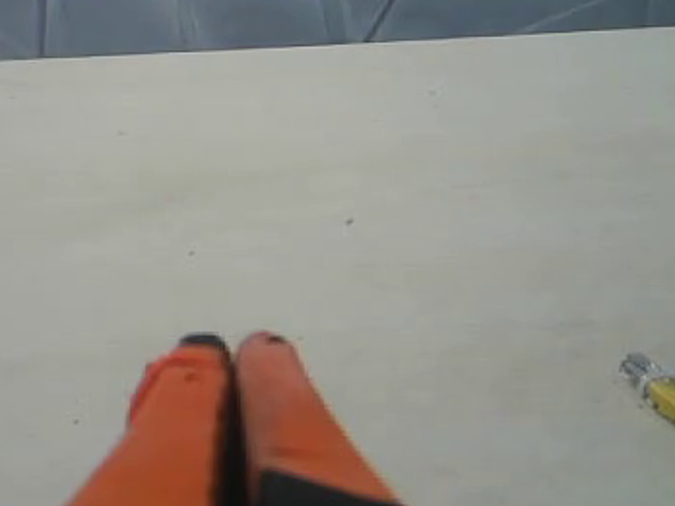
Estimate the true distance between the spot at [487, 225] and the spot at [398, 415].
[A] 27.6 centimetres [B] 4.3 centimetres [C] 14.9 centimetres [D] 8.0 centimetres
[C]
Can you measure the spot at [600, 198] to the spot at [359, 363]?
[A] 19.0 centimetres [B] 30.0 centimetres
[A]
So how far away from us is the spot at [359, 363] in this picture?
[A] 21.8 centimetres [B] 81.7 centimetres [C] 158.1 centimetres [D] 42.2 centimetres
[D]
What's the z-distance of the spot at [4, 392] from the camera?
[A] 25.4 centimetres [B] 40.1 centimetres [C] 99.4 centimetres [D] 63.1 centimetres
[B]
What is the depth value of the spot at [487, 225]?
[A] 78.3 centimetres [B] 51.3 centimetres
[B]
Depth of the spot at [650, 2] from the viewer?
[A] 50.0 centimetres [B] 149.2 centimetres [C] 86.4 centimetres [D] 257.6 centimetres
[C]
